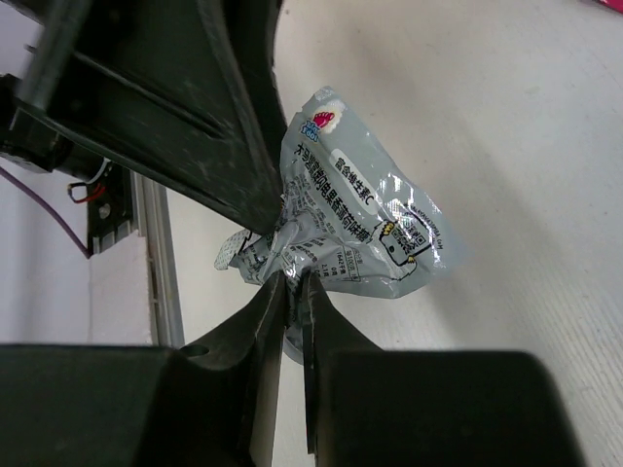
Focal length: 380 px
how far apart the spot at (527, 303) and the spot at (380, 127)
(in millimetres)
174
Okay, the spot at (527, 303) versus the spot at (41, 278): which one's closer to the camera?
spot at (527, 303)
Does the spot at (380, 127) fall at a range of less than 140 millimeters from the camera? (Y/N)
N
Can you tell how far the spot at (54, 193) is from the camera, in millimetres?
583
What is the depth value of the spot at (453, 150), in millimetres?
281
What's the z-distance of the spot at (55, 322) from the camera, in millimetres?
491
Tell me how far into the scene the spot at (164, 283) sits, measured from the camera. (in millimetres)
405
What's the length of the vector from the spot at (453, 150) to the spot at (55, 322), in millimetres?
516
